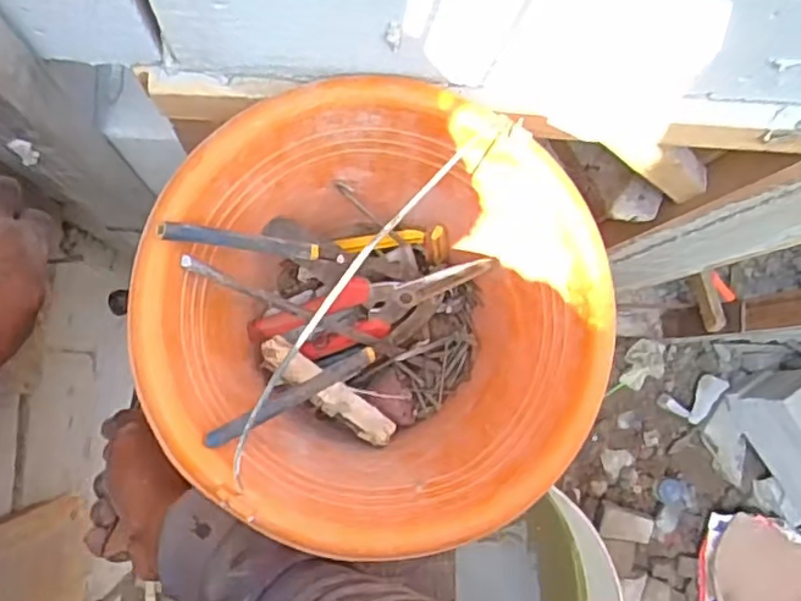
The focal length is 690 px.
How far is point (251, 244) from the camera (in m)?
0.391
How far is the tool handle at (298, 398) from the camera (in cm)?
39.6
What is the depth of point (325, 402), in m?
0.466
